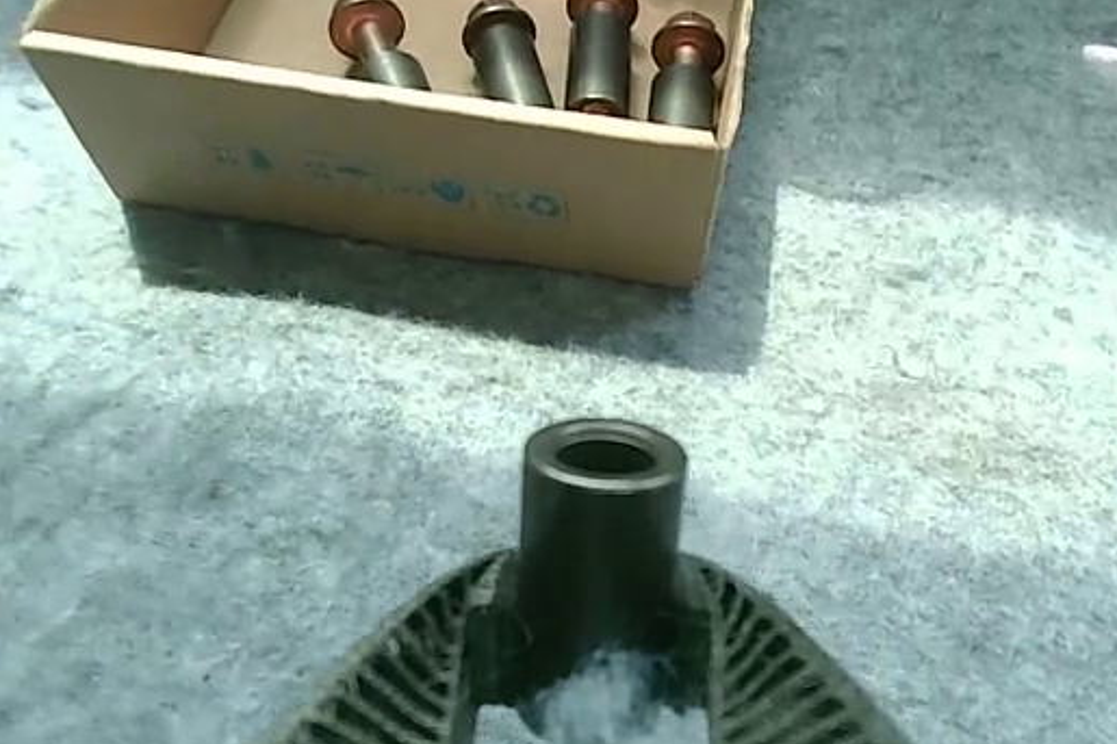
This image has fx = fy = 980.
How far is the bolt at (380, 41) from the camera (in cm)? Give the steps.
Physical size ≈ 1.7 cm
Edges: (345, 55), (402, 34)
Apparent size = √((402 - 345)² + (55 - 34)²) = 61 px
Distance from the camera = focal length × physical size / apparent size = 980 × 1.7 / 61 = 27.3 cm
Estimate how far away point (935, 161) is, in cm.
27.6
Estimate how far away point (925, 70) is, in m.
0.294
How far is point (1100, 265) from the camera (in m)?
0.260
